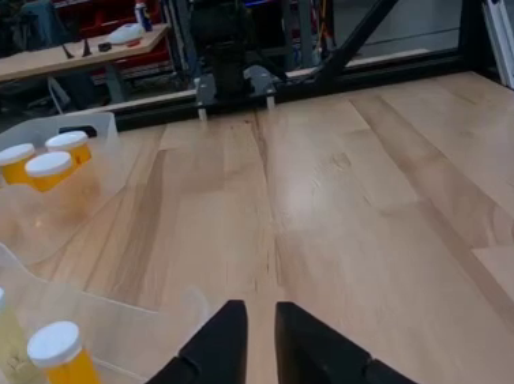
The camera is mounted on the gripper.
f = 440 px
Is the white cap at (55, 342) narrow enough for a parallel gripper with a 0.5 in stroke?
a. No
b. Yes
a. No
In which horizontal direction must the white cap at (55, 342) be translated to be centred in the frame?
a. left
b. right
b. right
